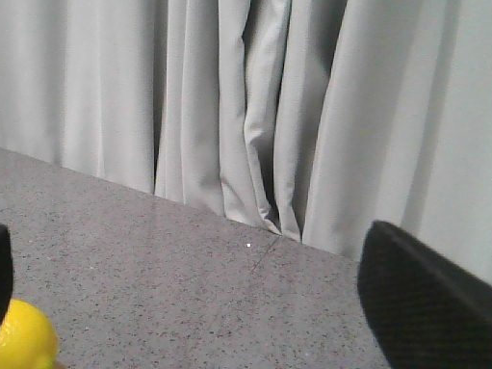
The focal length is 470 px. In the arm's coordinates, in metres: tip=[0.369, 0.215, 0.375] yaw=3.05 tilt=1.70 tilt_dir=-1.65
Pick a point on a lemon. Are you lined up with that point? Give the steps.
Lemon: pixel (24, 344)
Where the gripper would land if it went straight down: below the picture
Error right in the picture ~ -0.108 m
Error up in the picture ~ 0.167 m
Picture right, in the arm's axes = (cos(yaw), sin(yaw)) = (cos(3.05), sin(3.05)) = (-0.996, 0.091)
Picture up, in the arm's axes = (-sin(yaw), cos(yaw)) = (-0.091, -0.996)
Move = error right * picture right + error up * picture up = -0.108 * (-0.996, 0.091) + 0.167 * (-0.091, -0.996) = (0.092, -0.176) m
Target = tip + move = (0.369, 0.215) + (0.092, -0.176) = (0.461, 0.039) m
Length of the move = sqrt(0.092**2 + (-0.176)**2) = 0.199 m
Lined up (within 0.02 m)? 0.199 >= 0.02, so no
